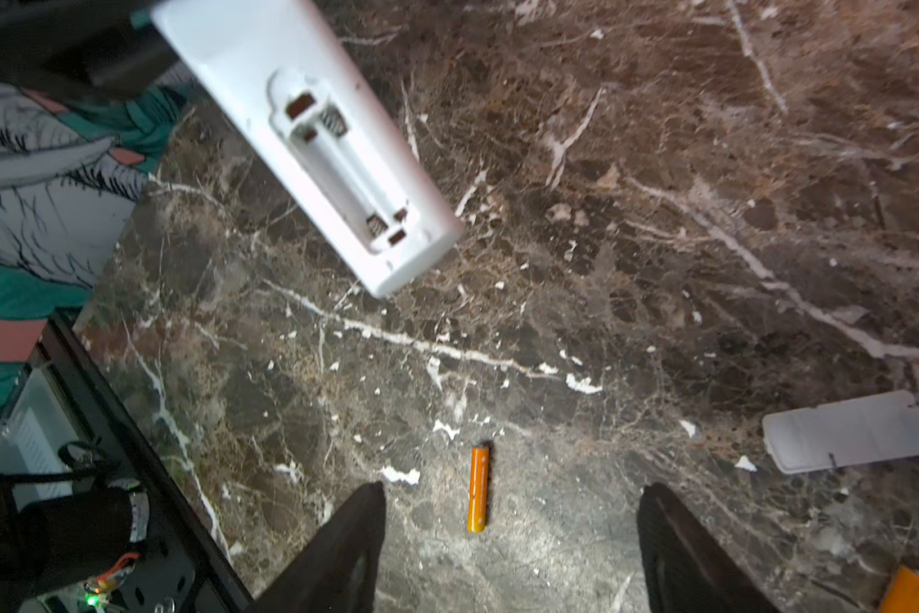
from the fingertips, is the loose white cover at (849, 432) under 400 millimetres away
Reply YES or NO.

YES

